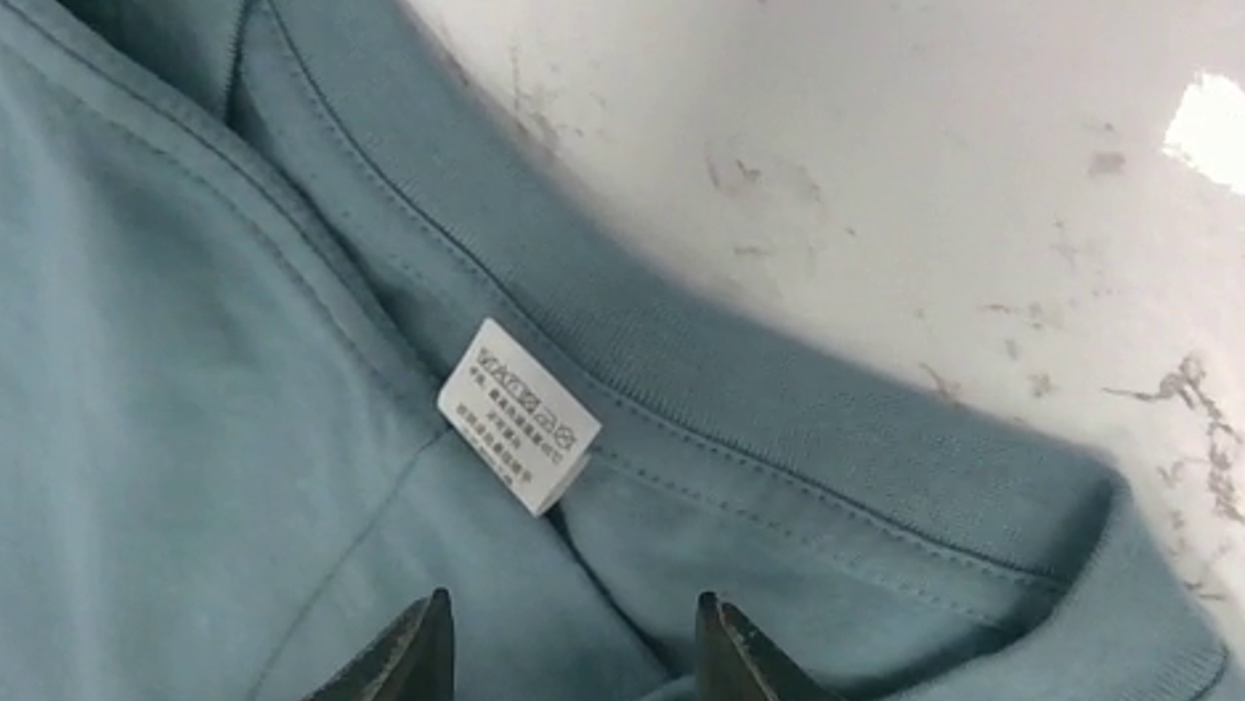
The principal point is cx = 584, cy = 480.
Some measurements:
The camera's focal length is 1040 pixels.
Taking the camera as the origin, where is the white label? Express it as x, y, z in millimetres along x right, y down, z forward.
(-11, -11, 159)

